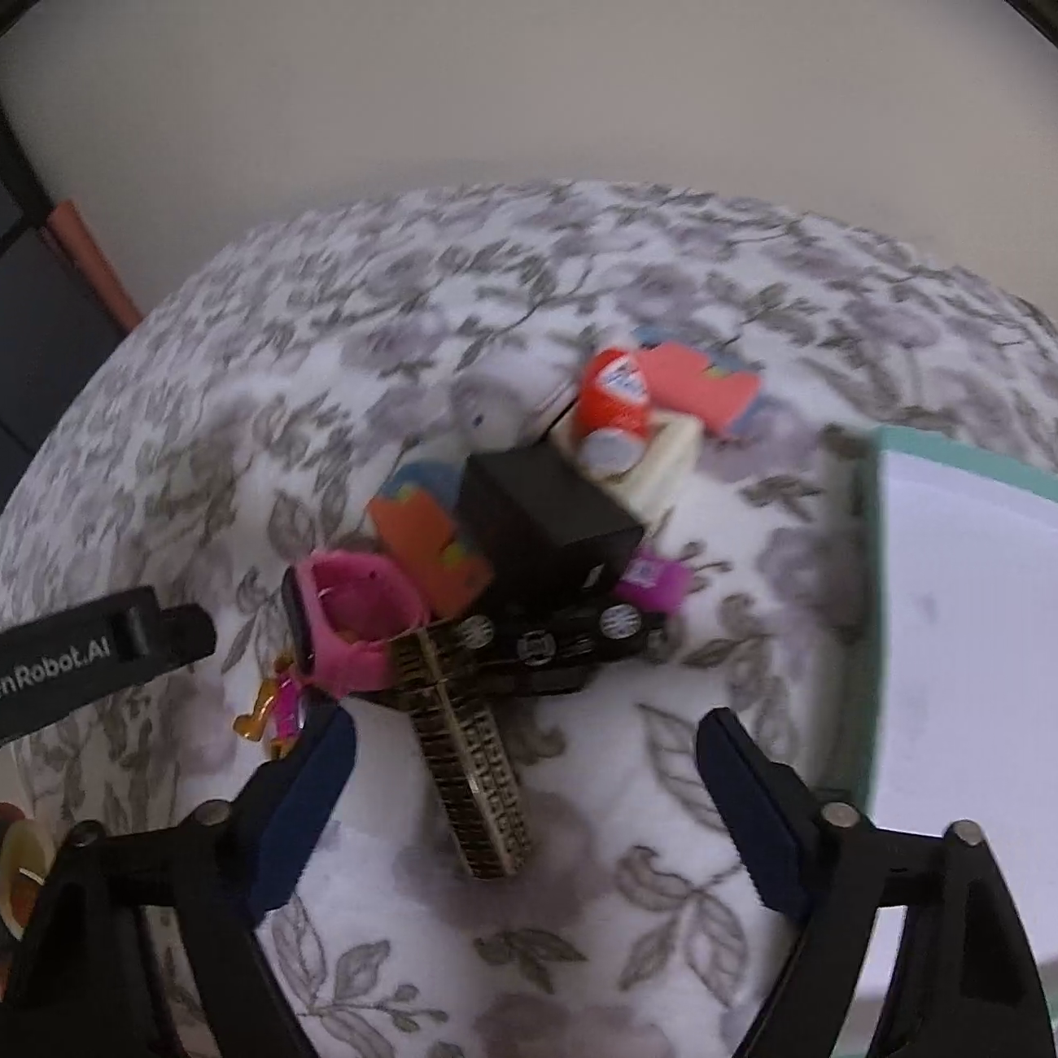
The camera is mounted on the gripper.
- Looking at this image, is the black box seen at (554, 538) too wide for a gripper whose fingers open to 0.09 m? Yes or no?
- No.
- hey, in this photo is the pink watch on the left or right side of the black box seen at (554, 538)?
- Left.
